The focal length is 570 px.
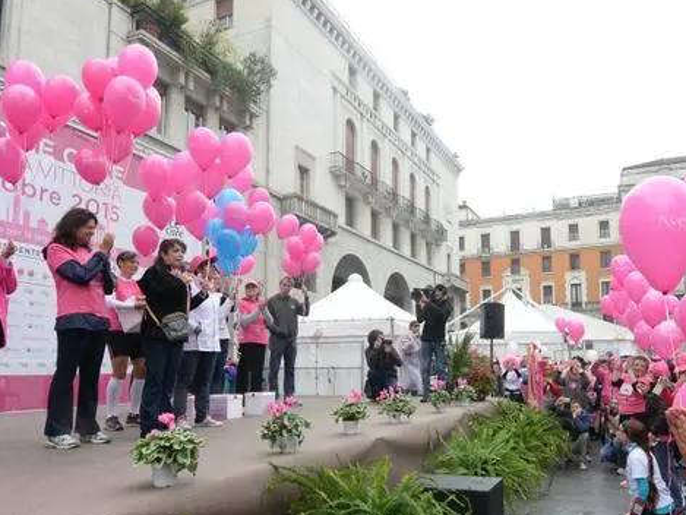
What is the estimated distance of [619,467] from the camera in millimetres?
8113

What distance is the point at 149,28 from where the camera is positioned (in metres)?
16.4

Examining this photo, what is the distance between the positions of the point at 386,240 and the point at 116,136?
22.6 meters

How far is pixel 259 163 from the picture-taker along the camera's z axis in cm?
2013

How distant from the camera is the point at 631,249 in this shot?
14.2ft

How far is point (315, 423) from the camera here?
19.1 feet

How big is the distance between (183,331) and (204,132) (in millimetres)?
3582

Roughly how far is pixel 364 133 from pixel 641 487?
23.9 meters

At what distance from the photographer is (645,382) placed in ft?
19.2

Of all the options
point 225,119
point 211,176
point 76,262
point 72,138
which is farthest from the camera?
point 225,119

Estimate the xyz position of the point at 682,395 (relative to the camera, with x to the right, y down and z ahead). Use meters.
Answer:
(2.11, 0.86, 3.18)

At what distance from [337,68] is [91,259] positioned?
73.0ft

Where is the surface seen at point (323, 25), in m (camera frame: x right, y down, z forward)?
(-0.53, -9.30, 24.45)

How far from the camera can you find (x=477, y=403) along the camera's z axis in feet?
27.9

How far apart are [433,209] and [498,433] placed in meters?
29.0

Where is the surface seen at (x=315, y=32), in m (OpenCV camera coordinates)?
(-0.86, -8.76, 23.83)

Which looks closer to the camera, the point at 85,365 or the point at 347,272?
the point at 85,365

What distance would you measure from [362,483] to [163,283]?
7.98 ft

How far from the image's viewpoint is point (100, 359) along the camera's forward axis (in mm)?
4703

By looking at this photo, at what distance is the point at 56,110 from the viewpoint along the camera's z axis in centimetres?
660

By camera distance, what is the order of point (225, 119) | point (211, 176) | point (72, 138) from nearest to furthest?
point (211, 176), point (72, 138), point (225, 119)

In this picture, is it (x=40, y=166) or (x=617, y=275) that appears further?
(x=617, y=275)

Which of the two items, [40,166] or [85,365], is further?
[40,166]
